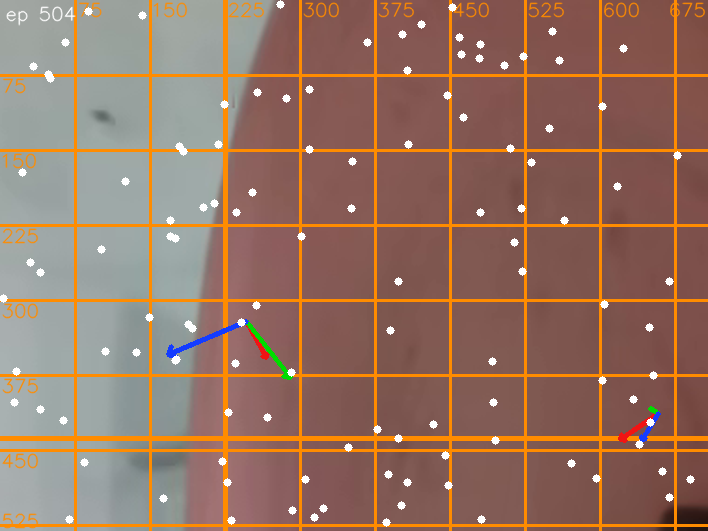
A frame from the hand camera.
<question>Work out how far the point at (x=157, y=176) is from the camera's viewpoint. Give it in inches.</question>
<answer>15.8 inches</answer>
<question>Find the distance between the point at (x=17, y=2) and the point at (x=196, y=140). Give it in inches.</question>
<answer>3.0 inches</answer>
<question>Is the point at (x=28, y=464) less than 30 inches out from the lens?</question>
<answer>yep</answer>
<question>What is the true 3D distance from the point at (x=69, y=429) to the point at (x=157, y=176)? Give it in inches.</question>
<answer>3.8 inches</answer>
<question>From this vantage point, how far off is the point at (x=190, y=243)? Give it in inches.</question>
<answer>15.7 inches</answer>
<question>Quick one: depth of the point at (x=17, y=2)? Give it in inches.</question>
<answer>15.8 inches</answer>
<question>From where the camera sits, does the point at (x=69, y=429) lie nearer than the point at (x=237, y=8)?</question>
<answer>yep</answer>
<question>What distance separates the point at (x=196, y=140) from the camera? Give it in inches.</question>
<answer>16.2 inches</answer>
